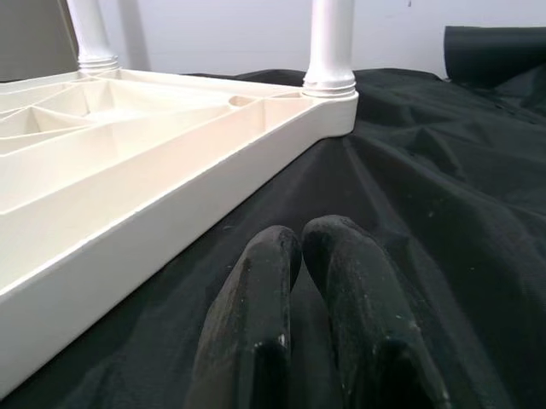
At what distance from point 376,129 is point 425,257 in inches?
6.65

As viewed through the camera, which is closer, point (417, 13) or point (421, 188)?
point (421, 188)

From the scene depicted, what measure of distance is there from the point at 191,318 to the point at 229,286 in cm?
6.4

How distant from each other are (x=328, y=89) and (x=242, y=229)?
5.49 inches

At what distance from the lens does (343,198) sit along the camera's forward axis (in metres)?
0.197

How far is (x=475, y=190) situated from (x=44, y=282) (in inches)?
7.59

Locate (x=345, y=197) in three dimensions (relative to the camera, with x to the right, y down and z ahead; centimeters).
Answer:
(4.1, -0.2, 19.8)

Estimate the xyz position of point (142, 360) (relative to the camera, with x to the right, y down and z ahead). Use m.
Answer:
(-0.042, 0.052, 0.111)

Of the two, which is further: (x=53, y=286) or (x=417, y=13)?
(x=417, y=13)

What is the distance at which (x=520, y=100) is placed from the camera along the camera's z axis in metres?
0.348

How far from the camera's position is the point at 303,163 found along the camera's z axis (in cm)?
23.6

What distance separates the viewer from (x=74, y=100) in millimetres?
339

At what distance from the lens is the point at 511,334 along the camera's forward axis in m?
0.110

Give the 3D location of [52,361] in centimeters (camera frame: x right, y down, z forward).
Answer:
(-7.3, 5.3, 11.4)

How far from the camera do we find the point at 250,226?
0.577 feet

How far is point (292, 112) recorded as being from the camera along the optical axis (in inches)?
10.47

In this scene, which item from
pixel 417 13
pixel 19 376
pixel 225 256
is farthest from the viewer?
pixel 417 13

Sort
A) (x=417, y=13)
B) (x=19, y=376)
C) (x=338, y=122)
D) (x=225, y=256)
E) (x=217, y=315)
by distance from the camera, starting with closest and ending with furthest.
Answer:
(x=217, y=315), (x=19, y=376), (x=225, y=256), (x=338, y=122), (x=417, y=13)

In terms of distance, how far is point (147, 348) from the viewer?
0.115 metres

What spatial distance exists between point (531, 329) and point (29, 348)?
15.6 cm

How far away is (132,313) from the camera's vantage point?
128 mm

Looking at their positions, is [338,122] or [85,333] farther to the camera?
[338,122]

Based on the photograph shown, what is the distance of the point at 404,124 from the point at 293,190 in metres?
0.141
